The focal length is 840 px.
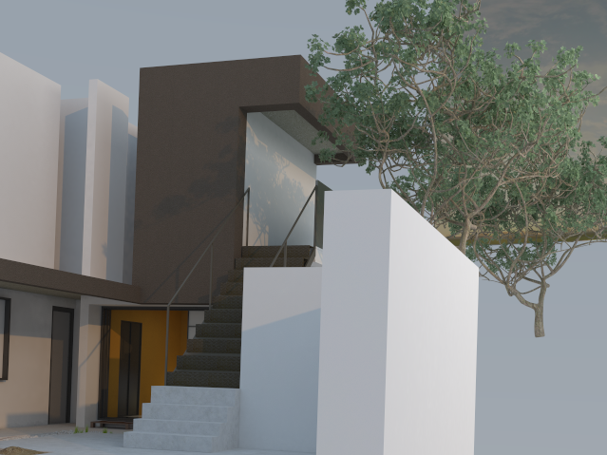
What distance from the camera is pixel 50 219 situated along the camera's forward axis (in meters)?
14.7

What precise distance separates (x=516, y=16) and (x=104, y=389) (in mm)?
16408

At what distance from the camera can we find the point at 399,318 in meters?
6.03

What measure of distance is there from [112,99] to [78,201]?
191 centimetres

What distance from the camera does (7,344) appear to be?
13.3 m

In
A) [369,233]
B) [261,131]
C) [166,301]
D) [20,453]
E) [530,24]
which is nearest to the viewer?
[369,233]

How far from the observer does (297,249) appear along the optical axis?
42.5 ft

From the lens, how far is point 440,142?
12.1 metres

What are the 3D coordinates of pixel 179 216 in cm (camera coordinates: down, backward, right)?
(-16, -1345, -194)

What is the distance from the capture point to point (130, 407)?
49.7 ft

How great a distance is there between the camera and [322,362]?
581 cm

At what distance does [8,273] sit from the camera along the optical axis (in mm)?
10631

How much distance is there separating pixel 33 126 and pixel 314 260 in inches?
205

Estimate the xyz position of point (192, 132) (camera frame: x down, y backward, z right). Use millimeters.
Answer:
(-1451, -13620, -1721)

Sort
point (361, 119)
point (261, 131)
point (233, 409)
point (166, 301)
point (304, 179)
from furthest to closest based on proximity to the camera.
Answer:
point (304, 179)
point (261, 131)
point (166, 301)
point (361, 119)
point (233, 409)

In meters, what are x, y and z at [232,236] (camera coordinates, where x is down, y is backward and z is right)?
(0.14, -13.08, -1.09)

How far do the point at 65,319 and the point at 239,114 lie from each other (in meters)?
4.86

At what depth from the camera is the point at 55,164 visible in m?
14.9

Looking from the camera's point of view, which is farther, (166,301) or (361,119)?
(166,301)

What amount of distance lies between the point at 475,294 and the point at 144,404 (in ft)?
14.0

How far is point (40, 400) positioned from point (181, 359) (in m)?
4.21

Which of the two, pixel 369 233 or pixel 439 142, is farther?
pixel 439 142

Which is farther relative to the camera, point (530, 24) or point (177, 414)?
point (530, 24)
